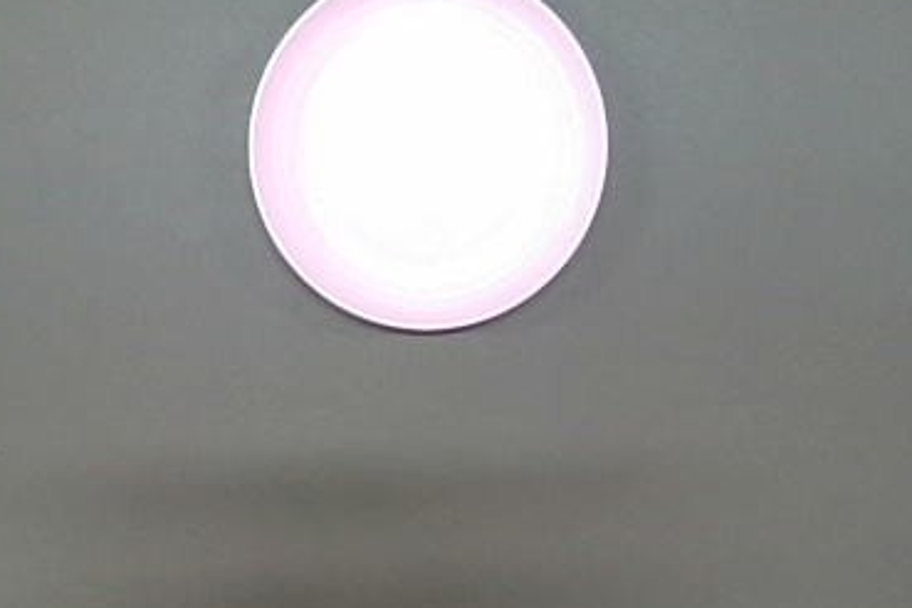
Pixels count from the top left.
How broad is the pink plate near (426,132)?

The width across the pink plate near (426,132) works out to 19.6 cm.

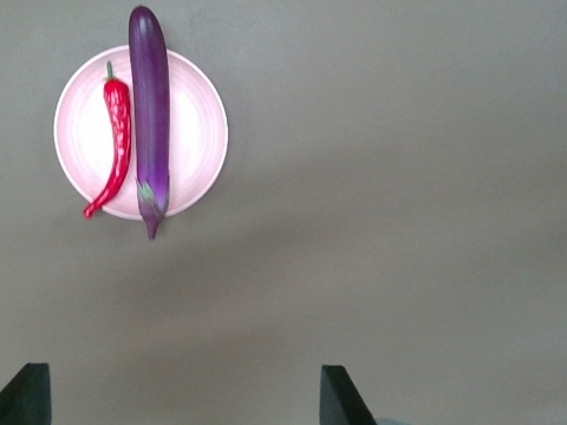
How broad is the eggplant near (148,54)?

The width across the eggplant near (148,54) works out to 3.7 cm.

